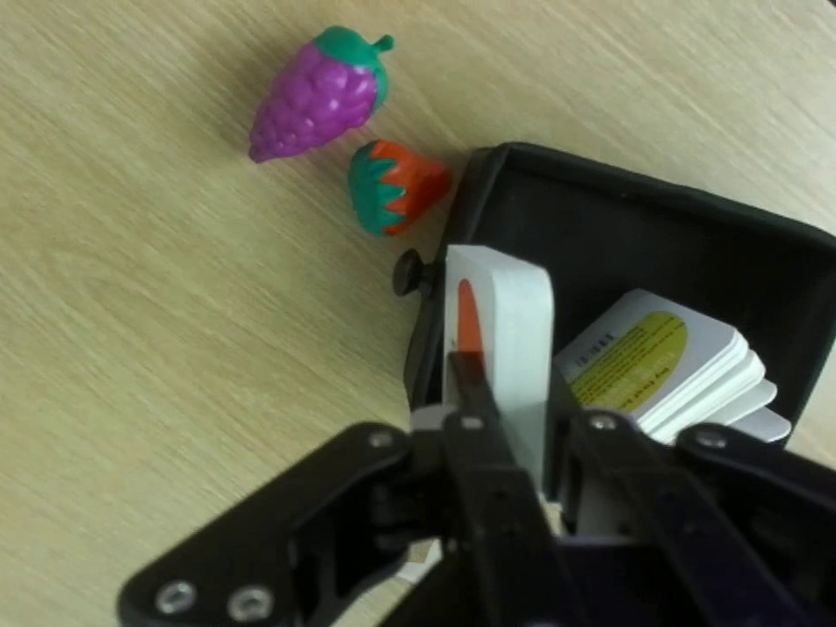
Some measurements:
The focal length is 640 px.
Query: Is the purple toy fruit near (331,84)'s center x pixel coordinate greater than the book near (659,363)'s?
Result: No
Query: If this photo were mirrored side-to-side, on which side of centre would the black box near (623,231) be: right or left?
Result: Left
Query: Numbering them 1 and 2 from the left in this photo, which gets number 1, the purple toy fruit near (331,84) or the book?
Result: The purple toy fruit
